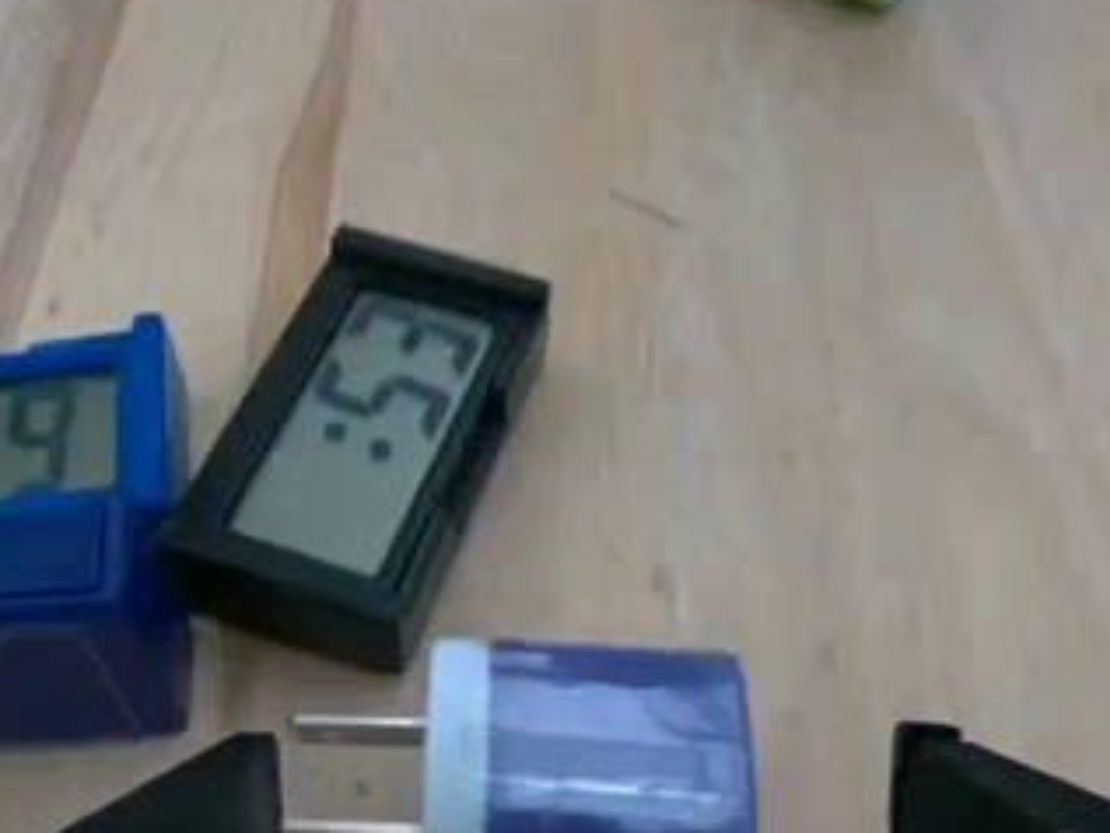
Query: In the camera image, which way should you move to go from the small blue wall plug near (593, 782) toward the black clock near (365, 418), left or right?
[A] left [B] right
Result: A
Query: After turning this image a quarter turn clockwise, is the small blue wall plug near (593, 782) above or below the black clock near (365, 418)?
[A] above [B] below
Result: B
